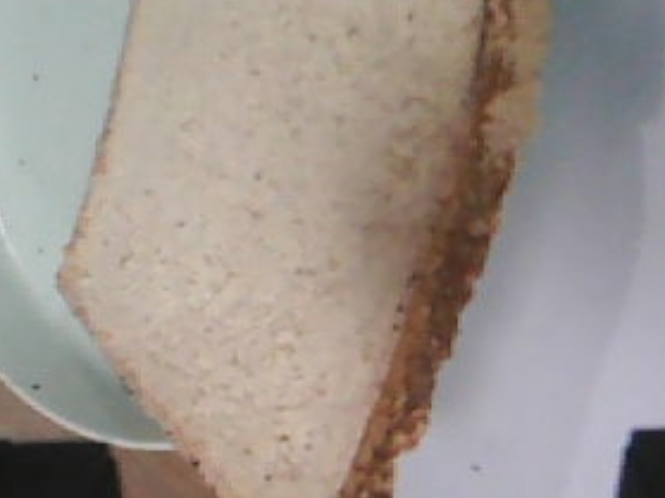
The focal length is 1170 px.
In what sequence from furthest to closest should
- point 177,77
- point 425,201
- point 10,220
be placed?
point 10,220 → point 177,77 → point 425,201

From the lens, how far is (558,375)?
21.0 centimetres

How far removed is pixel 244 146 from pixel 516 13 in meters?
0.065

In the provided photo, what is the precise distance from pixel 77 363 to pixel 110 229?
4.7 centimetres

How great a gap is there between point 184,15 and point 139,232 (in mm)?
45

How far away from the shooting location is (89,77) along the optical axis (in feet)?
0.922

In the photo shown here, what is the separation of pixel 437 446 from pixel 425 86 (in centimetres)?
8.1

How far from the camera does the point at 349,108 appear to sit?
191 mm

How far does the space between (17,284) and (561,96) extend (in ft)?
0.508

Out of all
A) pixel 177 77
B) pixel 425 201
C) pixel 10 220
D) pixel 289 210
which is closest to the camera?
pixel 425 201

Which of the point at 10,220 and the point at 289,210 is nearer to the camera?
the point at 289,210

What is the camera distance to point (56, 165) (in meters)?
0.290

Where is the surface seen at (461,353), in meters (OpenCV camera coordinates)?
(0.024, 0.020, 0.224)

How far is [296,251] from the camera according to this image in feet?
0.651

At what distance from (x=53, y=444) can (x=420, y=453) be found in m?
0.122

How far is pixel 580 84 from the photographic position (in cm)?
20.4

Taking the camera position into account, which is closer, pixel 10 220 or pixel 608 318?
pixel 608 318

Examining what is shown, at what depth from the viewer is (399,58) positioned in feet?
0.596

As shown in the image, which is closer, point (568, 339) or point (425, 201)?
point (425, 201)

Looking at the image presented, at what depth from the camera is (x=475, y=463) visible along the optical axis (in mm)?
222

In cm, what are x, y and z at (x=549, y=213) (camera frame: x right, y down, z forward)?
(3.9, -0.6, 21.0)

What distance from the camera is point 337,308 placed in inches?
7.44

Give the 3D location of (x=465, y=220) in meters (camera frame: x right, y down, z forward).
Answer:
(0.020, -0.004, 0.174)
